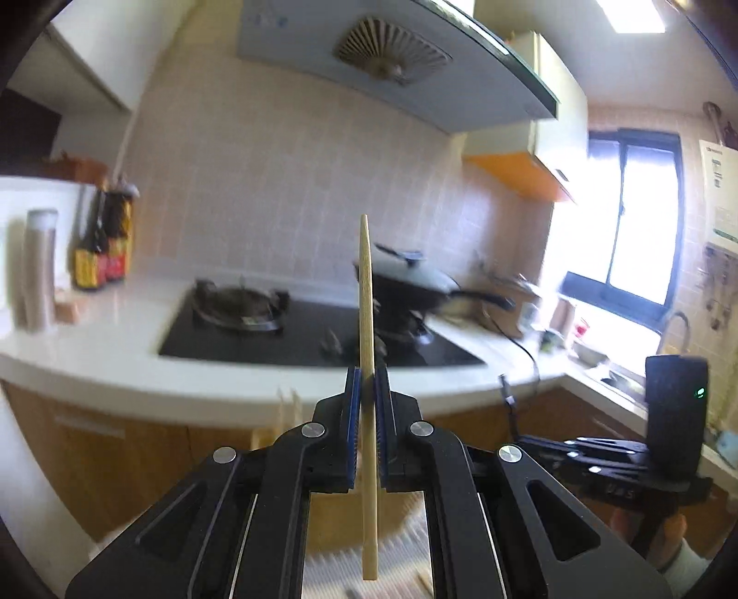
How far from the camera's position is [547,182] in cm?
93.2

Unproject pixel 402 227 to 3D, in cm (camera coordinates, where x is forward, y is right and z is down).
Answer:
(101.7, 12.2, -29.3)

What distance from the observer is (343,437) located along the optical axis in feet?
0.254

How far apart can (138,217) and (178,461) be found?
71.2cm

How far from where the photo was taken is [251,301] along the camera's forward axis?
0.583 metres

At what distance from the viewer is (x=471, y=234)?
1170 mm

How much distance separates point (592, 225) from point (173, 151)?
6.364 ft

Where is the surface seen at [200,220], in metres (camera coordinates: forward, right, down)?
(0.713, -0.505, -0.256)

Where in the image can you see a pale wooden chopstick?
(366, 286)

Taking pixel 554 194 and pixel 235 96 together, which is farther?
pixel 554 194

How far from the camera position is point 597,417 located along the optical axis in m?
0.636

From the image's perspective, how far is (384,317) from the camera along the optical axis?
76.2 cm

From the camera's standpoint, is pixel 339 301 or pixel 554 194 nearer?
pixel 339 301

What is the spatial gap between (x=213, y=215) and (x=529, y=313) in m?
1.200

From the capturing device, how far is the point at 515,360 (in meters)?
0.784

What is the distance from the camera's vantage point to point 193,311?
518 mm

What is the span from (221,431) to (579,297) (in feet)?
5.402

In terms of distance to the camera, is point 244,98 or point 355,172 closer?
point 244,98
